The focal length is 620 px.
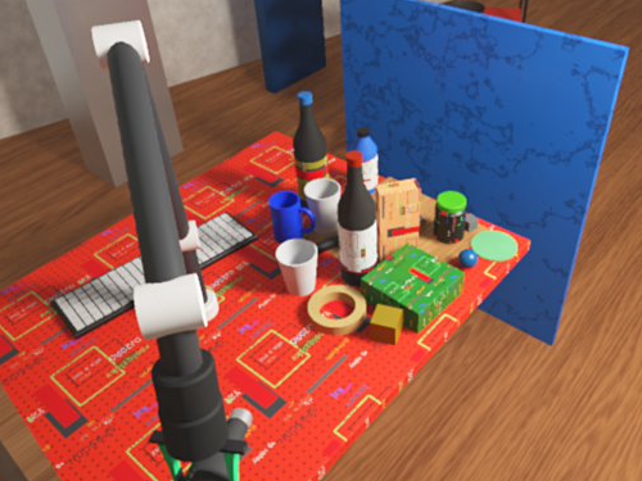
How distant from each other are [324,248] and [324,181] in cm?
16.0

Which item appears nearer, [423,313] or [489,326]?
[423,313]

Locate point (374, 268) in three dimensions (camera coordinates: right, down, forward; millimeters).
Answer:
(108, 57, 1253)

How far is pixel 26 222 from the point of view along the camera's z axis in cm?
266.2

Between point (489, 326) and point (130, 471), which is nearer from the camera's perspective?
point (130, 471)

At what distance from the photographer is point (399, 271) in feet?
4.08

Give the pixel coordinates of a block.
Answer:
[385, 325]

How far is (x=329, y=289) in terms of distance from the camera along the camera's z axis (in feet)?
4.15

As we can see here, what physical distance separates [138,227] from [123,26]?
0.30 m

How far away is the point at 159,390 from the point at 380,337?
0.61m

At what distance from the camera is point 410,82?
1.79m

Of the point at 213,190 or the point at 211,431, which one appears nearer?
the point at 211,431

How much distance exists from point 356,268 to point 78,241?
5.405ft

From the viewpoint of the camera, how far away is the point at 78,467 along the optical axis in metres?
1.03

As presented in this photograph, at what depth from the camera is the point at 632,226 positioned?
93.59 inches

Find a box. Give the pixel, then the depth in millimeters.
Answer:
(414, 285), 1209 millimeters

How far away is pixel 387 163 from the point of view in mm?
2038

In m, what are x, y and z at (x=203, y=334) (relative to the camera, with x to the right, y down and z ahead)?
(-0.229, 0.183, 1.230)

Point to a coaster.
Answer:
[493, 245]

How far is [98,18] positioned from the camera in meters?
2.43
